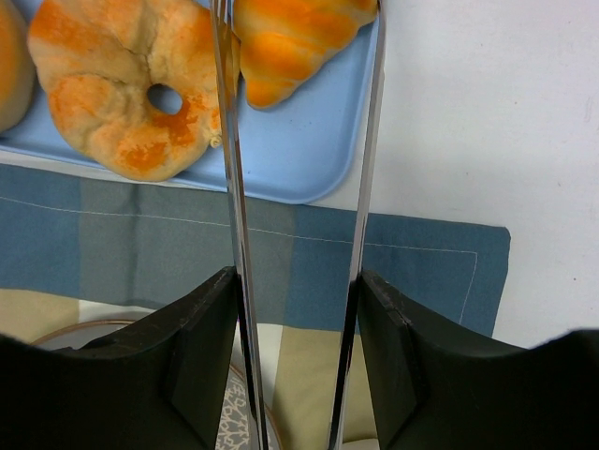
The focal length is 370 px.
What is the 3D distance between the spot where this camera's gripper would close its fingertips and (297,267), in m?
0.09

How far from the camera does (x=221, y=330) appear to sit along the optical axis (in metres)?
0.11

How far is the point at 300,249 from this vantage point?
236 millimetres

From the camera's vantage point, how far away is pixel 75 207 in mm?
231

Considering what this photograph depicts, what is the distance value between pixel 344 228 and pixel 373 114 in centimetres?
7.2

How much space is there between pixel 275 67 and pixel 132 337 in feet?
0.54

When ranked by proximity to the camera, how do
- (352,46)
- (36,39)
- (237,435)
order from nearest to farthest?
(36,39) < (352,46) < (237,435)

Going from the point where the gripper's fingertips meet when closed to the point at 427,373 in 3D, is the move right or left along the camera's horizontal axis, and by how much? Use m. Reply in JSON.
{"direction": "right", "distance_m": 0.022}

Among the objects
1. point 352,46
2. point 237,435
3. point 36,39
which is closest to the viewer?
point 36,39

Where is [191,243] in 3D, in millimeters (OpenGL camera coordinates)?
(-67, -13, -237)

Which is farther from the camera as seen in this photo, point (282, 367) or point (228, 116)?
point (282, 367)

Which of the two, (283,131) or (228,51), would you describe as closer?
(228,51)

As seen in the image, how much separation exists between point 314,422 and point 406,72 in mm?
236

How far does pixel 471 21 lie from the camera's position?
8.66 inches

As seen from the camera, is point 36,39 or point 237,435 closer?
point 36,39

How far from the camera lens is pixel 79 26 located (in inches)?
6.95

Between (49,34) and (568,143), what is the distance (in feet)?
0.98

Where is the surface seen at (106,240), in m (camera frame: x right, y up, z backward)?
(-0.122, -0.011, -0.235)

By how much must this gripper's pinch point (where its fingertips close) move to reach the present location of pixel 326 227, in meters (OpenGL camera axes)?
(0.019, 0.018, -0.085)

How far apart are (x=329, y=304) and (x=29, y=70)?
0.753 feet

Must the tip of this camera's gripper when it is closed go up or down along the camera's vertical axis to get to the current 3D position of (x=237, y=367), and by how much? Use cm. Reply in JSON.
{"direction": "down", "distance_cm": 7.1}

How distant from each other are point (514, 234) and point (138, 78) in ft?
0.80

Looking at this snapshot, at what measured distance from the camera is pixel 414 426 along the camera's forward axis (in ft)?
0.23

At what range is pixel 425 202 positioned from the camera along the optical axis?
0.768 ft

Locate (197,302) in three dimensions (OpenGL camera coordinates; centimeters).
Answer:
(-2.8, -2.2, -10.4)

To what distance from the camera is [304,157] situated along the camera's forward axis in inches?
9.08

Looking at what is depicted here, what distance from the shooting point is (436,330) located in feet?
0.27
